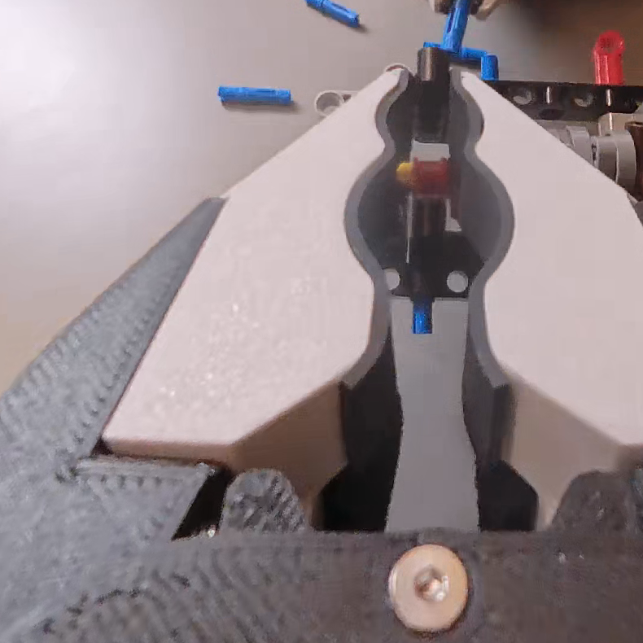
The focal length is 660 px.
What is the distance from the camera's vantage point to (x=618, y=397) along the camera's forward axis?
0.226 ft

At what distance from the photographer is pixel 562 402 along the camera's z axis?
0.069 m

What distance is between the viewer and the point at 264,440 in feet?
0.237

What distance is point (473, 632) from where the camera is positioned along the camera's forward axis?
0.055 m

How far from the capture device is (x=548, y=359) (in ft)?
0.240

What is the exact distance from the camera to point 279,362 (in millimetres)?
78

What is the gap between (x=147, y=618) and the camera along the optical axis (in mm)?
59
